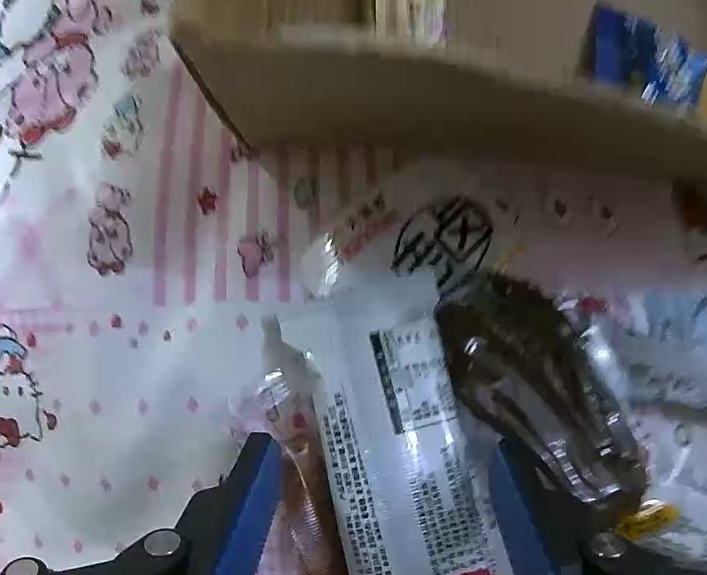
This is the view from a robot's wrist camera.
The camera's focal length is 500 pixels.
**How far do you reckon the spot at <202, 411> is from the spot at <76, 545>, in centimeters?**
6.4 cm

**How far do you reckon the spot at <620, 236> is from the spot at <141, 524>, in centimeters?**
19.4 cm

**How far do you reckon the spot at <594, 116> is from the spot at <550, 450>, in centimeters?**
9.1 cm

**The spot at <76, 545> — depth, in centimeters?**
12.3 cm

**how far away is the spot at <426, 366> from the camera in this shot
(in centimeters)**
12.4 cm

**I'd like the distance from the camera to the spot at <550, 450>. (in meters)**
0.128 m

